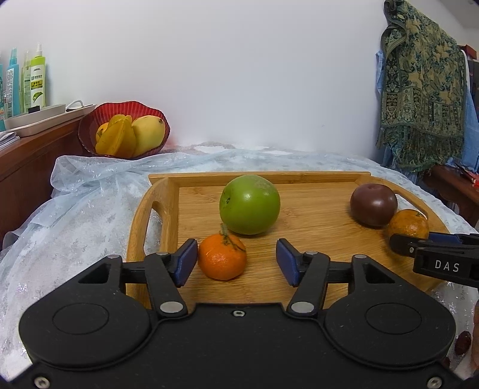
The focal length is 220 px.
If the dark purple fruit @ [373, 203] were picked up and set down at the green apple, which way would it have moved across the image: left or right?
left
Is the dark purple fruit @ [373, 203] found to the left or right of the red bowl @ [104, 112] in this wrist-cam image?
right
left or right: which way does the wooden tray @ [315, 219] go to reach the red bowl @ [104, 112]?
left
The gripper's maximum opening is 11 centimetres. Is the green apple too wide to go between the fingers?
No.
